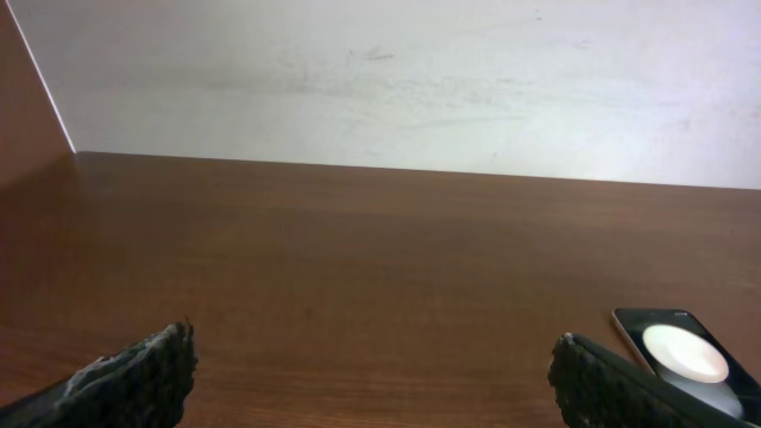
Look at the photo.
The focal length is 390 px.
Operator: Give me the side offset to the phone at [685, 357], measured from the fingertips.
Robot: Around 24.1 centimetres to the right.
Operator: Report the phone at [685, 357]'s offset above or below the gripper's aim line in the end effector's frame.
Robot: You need 16.1 centimetres down.
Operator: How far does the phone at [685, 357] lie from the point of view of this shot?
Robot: I'd estimate 30.1 centimetres.
